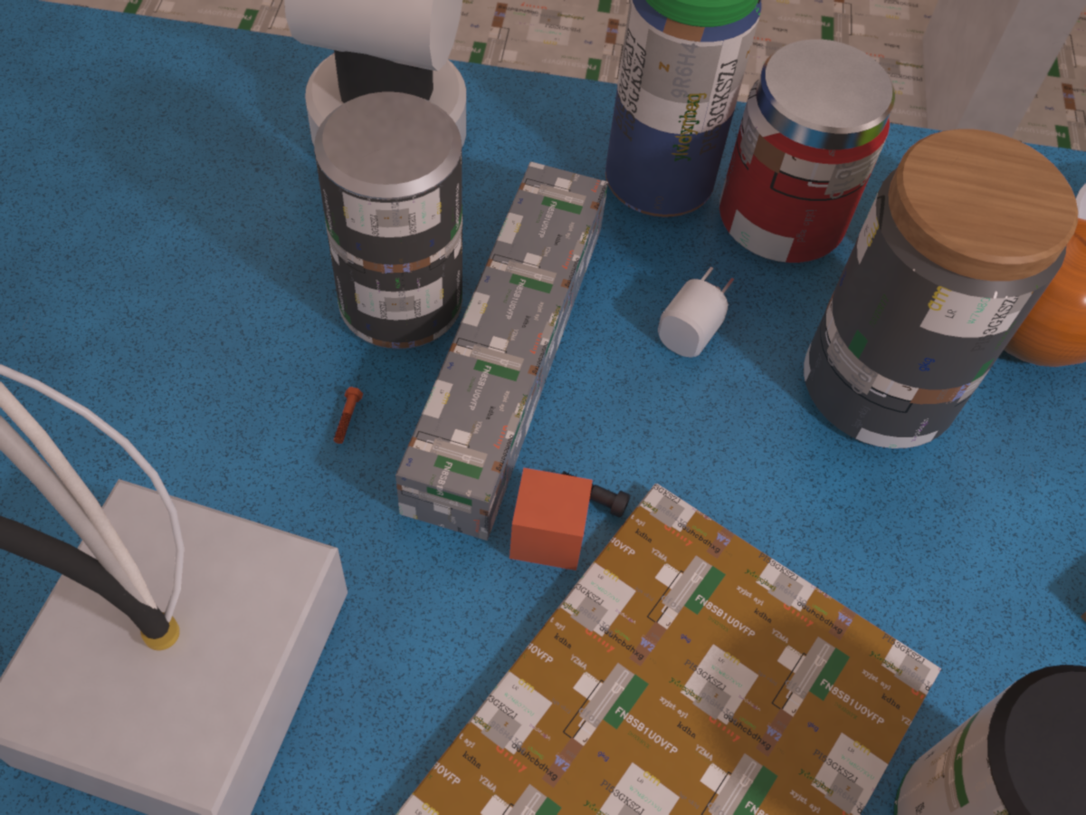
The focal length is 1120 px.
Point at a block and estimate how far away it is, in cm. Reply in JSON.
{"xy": [549, 519], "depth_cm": 50.1}
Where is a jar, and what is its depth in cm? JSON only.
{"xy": [805, 149], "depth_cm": 56.4}
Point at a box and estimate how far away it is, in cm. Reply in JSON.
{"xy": [501, 354], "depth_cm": 54.2}
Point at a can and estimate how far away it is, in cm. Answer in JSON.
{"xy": [394, 216], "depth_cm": 49.9}
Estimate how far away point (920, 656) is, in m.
0.503
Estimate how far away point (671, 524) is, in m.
0.531
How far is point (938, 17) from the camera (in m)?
1.914
